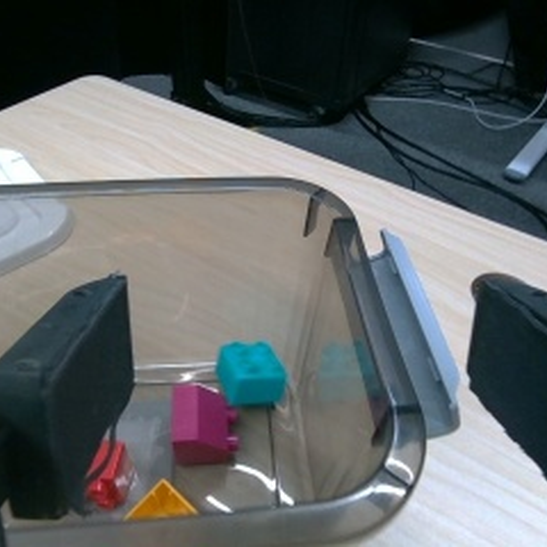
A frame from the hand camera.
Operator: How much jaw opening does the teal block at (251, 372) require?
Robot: 4.0 cm
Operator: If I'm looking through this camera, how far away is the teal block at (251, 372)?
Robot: 28.2 cm
